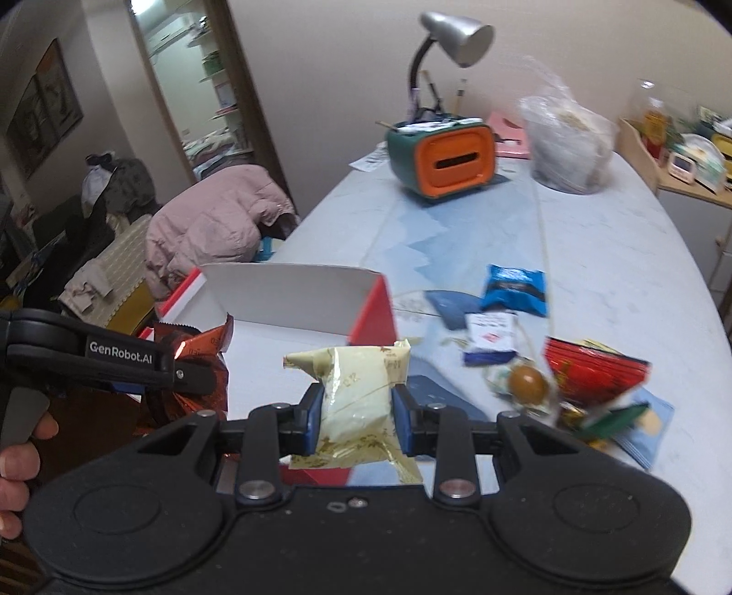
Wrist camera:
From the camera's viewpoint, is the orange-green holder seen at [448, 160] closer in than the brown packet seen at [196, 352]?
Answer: Nope.
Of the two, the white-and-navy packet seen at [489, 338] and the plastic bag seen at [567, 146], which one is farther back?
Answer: The plastic bag is the farther one.
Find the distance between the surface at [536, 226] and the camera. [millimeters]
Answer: Somewhere near 524 millimeters.
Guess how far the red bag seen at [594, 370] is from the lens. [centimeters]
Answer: 24.8 centimeters, roughly.
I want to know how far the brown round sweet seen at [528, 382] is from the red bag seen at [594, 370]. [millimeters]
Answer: Roughly 72 millimeters.
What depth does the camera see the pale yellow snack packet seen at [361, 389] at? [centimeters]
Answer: That's 13.5 centimeters.
